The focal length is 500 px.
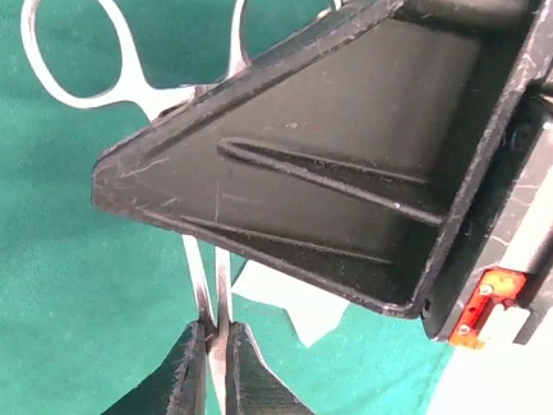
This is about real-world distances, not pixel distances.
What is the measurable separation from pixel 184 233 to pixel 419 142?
0.176 feet

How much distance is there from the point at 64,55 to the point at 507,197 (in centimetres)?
13.5

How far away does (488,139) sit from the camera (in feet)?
0.30

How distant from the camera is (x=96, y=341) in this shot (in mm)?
197

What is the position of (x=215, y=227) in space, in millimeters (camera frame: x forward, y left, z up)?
(112, 14, -5)

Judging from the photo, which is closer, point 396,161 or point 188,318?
point 396,161

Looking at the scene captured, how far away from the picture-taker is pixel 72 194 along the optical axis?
0.17 meters

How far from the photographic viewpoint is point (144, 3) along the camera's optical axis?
163 millimetres

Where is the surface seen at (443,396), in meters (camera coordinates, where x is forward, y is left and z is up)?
(0.347, -0.118, -0.133)

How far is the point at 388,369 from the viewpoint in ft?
0.99

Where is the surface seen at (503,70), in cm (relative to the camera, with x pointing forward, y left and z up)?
(8.9, -3.9, 2.3)

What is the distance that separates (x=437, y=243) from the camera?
0.333ft

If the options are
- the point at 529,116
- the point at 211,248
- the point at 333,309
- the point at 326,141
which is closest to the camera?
the point at 529,116

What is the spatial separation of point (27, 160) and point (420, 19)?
0.13 meters

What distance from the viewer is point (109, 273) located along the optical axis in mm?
190

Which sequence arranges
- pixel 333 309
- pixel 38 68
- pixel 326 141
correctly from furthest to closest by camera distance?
1. pixel 333 309
2. pixel 38 68
3. pixel 326 141

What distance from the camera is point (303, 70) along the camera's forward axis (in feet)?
0.33

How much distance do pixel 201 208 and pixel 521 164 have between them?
63 mm

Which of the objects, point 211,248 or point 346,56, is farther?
point 211,248

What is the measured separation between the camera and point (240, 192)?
11.0 cm

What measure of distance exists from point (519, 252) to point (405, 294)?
0.03m

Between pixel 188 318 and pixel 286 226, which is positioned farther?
pixel 188 318

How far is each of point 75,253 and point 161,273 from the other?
0.04 metres
